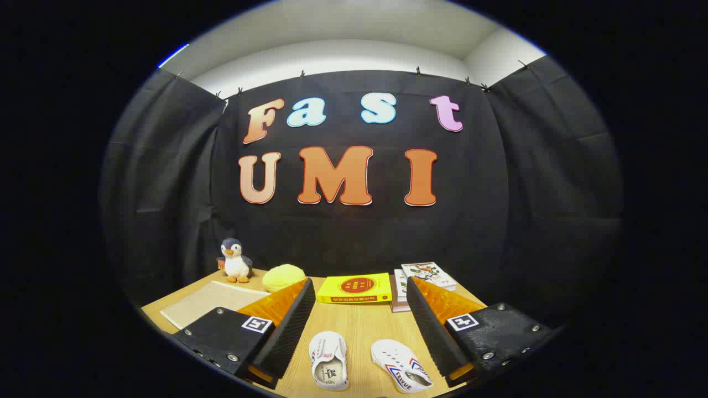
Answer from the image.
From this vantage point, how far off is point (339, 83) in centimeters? approximately 81.5 centimeters
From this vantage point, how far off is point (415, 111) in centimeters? approximately 79.0 centimeters
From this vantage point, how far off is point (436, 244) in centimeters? approximately 80.0 centimeters
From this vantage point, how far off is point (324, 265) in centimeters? approximately 82.9 centimeters
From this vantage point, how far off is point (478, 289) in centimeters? approximately 75.5 centimeters
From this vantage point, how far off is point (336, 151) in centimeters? approximately 81.2 centimeters
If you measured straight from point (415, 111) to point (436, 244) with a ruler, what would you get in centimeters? approximately 77.7 centimeters
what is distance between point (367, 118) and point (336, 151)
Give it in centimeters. approximately 25.6 centimeters
